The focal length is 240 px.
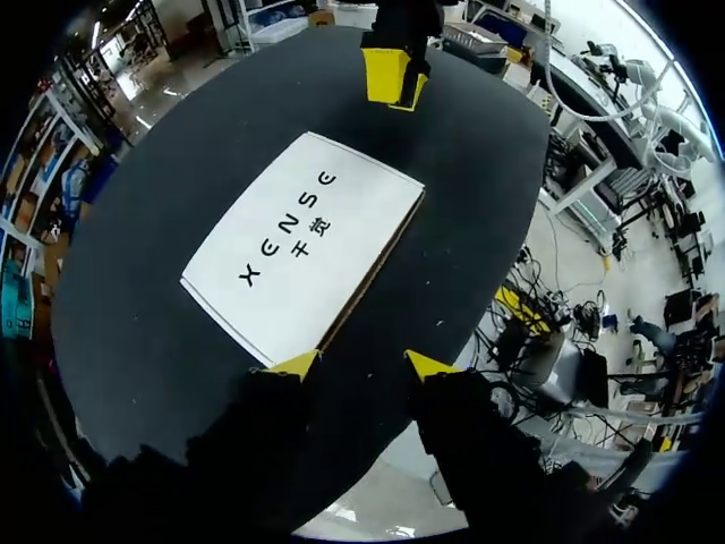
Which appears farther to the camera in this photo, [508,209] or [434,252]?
[508,209]

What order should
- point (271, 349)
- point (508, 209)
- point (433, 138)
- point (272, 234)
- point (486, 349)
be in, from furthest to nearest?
point (486, 349) → point (433, 138) → point (508, 209) → point (272, 234) → point (271, 349)

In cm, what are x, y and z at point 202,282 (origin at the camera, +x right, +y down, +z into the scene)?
(-14.1, 1.4, 17.3)

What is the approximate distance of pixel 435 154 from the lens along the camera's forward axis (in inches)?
10.46

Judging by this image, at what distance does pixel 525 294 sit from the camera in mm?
995

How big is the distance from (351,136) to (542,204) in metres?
1.48

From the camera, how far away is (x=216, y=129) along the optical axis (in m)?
0.28

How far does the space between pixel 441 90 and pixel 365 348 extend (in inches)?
16.25

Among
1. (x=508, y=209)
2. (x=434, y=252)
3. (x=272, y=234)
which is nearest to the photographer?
(x=272, y=234)

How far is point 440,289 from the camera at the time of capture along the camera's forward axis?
0.719 feet

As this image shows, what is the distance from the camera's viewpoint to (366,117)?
28.0cm

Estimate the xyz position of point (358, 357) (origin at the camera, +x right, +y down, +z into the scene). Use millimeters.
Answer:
(-5, 80, 199)

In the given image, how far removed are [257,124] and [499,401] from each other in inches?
45.72

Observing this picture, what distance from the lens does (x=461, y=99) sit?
31.0 cm

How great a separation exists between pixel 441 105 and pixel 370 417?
0.42 m

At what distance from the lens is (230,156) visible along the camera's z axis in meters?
0.26

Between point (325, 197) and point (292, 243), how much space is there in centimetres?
4.8

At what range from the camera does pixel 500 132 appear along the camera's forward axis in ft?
0.96

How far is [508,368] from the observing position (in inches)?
31.53

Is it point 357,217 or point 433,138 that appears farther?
point 433,138

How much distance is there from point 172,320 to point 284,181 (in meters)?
0.19

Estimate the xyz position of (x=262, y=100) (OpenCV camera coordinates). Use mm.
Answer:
(-167, -271, 295)

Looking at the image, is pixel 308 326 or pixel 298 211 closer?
pixel 308 326
